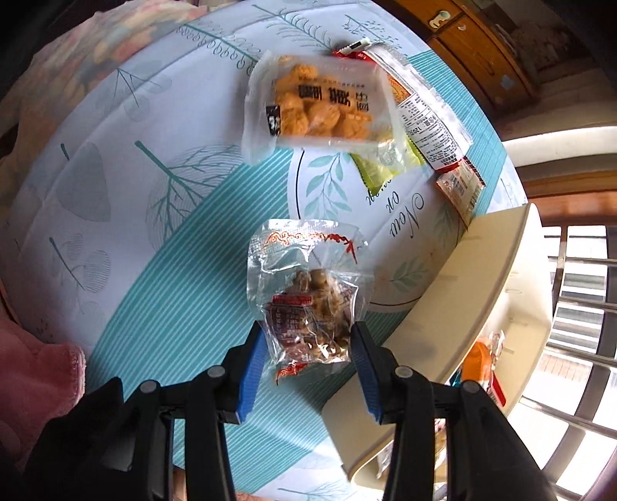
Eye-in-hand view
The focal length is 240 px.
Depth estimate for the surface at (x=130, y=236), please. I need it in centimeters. 14.0cm
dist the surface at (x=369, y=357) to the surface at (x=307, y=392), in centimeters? 13.1cm
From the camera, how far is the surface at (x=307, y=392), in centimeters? 18.9cm
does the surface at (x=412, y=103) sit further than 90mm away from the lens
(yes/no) yes
